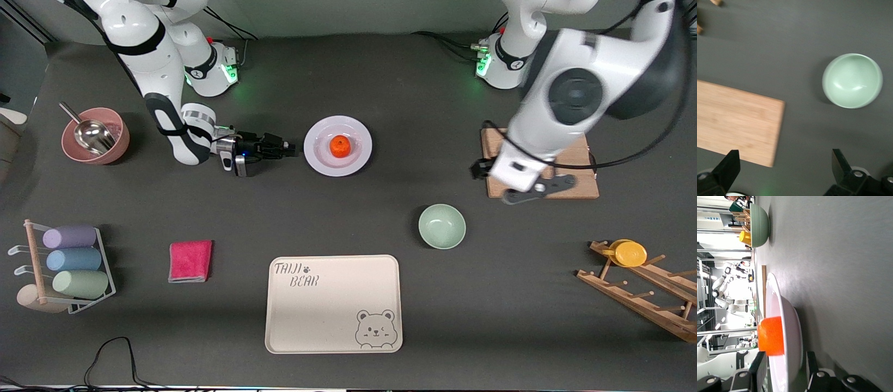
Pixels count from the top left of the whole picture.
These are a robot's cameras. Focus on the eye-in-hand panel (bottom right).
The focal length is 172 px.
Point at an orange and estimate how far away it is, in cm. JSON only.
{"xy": [770, 335], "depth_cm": 21.3}
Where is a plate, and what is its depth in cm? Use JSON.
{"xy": [792, 329], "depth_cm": 18.9}
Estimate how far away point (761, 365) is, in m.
0.144
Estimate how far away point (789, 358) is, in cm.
18.1
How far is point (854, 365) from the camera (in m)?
0.121
